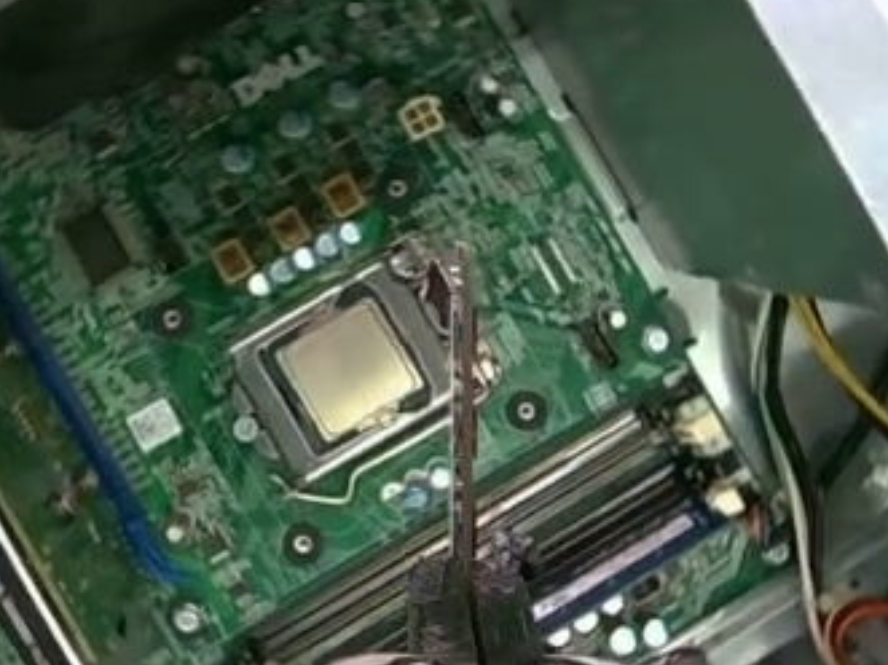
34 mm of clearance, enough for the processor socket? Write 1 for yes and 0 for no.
0
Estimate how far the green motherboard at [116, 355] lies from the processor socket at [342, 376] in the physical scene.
~66 mm
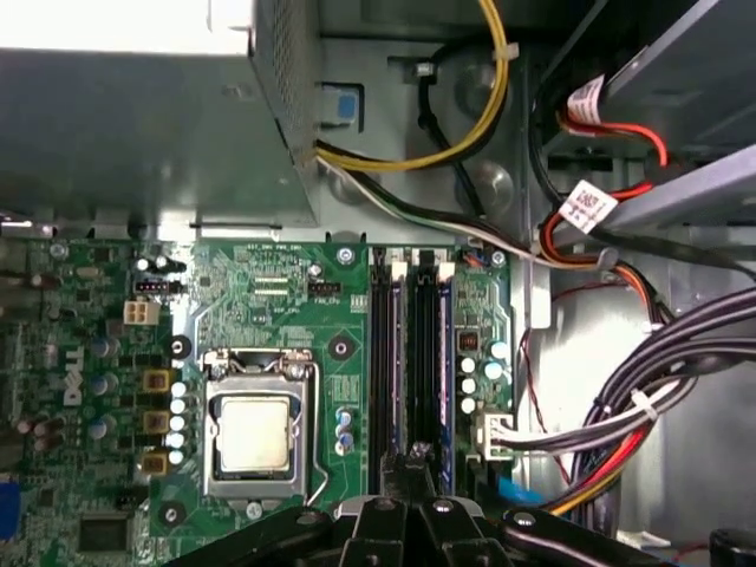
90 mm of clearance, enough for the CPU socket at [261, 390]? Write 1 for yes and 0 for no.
1
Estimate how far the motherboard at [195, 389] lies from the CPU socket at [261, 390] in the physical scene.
~31 mm
